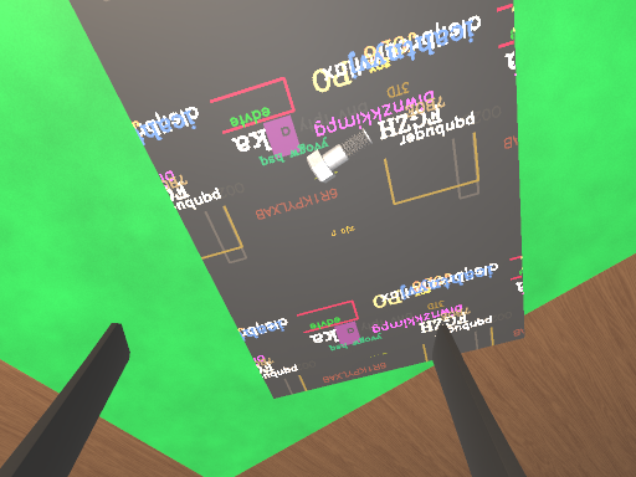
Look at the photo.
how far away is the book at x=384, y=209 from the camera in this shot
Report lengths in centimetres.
approx. 18.3 cm
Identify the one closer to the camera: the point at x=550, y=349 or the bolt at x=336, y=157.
the bolt at x=336, y=157
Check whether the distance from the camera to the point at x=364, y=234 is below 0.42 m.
yes
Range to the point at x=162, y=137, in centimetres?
approx. 16.2 cm
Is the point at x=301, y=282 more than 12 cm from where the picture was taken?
yes
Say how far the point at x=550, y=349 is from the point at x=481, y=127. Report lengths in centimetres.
approx. 130.7 cm
